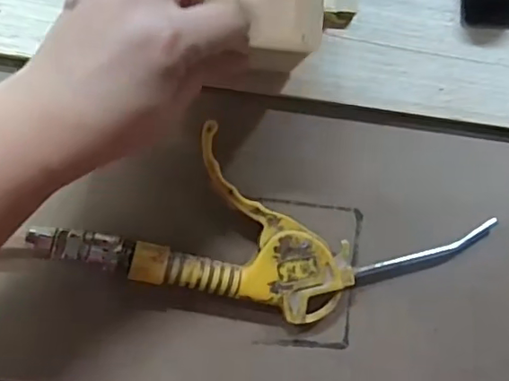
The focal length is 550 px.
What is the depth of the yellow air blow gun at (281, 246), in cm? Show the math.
Edges: (24, 240), (496, 219)
Actual size ~ 27.2 cm
Size in pixels = sqrt((496 - 24)**2 + (240 - 219)**2) = 472 px
Depth = focal length * actual size / size in pixels = 550 * 27.2 / 472 = 31.7 cm
